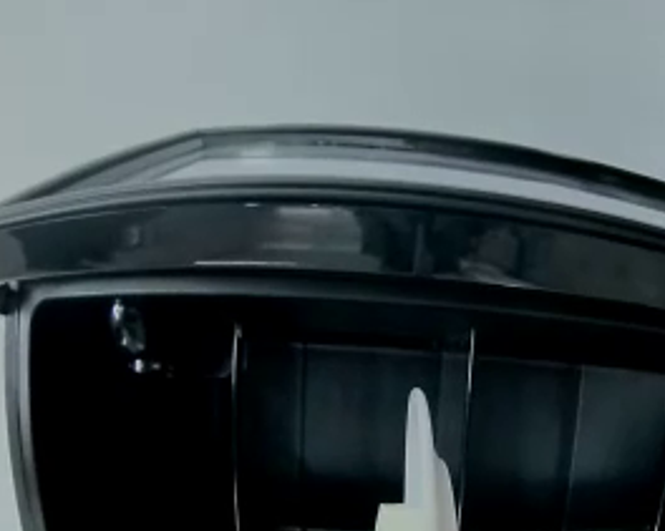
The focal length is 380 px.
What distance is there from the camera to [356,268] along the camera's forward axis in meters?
0.200

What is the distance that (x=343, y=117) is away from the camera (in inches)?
30.02

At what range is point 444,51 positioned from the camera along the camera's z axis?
0.700 meters

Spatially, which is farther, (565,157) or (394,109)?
(394,109)

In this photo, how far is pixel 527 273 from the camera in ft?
0.606

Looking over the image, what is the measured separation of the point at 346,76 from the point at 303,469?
69.3 cm

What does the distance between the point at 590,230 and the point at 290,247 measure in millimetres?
157

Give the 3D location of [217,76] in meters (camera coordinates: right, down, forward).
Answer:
(-0.231, -0.376, 0.785)

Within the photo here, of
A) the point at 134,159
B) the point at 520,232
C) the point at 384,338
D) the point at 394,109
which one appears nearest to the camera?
the point at 520,232

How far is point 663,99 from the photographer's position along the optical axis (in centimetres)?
62.9

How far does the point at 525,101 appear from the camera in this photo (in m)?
0.693

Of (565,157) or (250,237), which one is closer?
(250,237)

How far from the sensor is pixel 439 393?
501 millimetres

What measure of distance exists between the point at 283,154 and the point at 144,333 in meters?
0.309

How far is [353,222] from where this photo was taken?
0.648 feet

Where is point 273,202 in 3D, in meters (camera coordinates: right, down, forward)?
(-0.030, -0.032, 0.204)

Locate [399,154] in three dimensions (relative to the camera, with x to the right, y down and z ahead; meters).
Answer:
(0.084, -0.149, 0.522)

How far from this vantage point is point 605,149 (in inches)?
26.84

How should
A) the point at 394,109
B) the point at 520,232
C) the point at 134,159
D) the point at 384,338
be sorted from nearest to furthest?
the point at 520,232 < the point at 134,159 < the point at 384,338 < the point at 394,109

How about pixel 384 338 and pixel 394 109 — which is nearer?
pixel 384 338

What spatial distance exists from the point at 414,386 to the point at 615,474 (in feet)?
1.219

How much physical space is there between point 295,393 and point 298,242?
387mm

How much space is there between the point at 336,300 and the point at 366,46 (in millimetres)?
659
